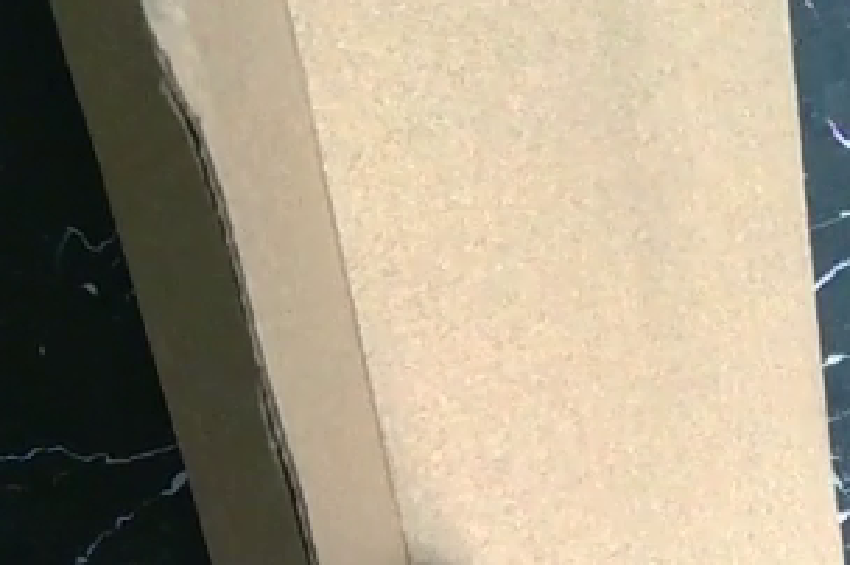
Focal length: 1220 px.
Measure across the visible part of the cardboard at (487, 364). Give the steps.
Actual span ≈ 10.1 cm
Opposite edges: (185, 451), (809, 273)
Span in the image = √((809 − 185)² + (451 − 273)²) = 649 px
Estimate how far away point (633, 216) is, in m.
0.167
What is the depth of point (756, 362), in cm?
18.9
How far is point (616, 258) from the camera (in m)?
0.166
